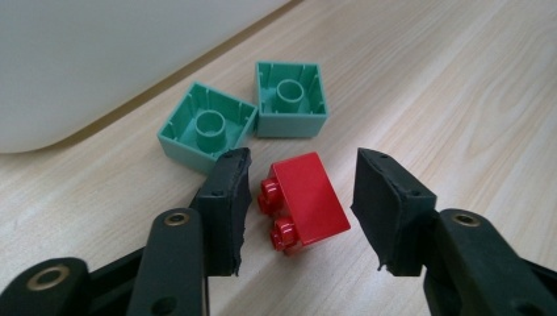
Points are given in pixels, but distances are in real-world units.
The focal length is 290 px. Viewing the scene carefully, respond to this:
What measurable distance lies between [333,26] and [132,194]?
0.16 meters

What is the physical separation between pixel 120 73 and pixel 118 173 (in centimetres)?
4.3

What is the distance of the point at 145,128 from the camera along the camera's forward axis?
138 millimetres

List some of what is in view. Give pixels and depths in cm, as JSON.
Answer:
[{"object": "red brick", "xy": [302, 200], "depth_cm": 10.2}]

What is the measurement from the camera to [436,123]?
0.550 feet

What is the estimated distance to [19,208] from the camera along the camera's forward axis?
0.12m

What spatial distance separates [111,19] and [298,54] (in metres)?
0.11

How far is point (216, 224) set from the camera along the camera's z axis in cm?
7.3

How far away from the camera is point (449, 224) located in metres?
0.06

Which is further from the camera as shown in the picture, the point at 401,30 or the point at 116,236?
the point at 401,30

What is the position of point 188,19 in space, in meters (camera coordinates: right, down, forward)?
(-0.039, -0.061, 0.124)

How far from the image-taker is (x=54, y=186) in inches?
4.74

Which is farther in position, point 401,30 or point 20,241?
point 401,30

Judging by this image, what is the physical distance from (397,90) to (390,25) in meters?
0.06

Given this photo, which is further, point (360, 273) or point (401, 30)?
point (401, 30)

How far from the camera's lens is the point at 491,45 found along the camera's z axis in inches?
8.19

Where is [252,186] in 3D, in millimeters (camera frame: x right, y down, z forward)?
(-12, 13, 134)

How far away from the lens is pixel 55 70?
0.10 metres
